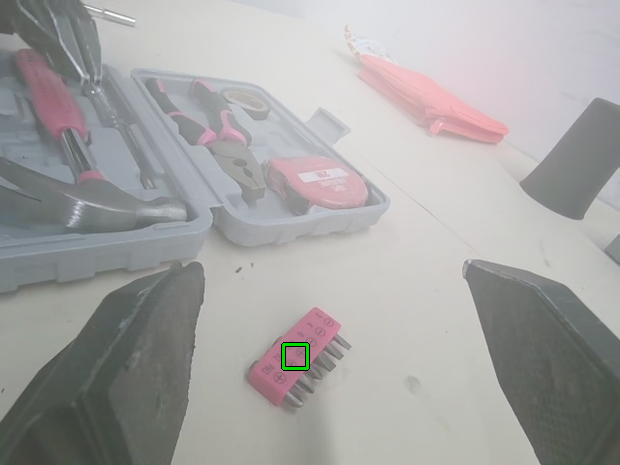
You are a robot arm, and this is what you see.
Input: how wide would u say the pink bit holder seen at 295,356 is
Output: 24 millimeters
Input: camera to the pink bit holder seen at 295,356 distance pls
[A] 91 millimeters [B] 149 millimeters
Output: [B]
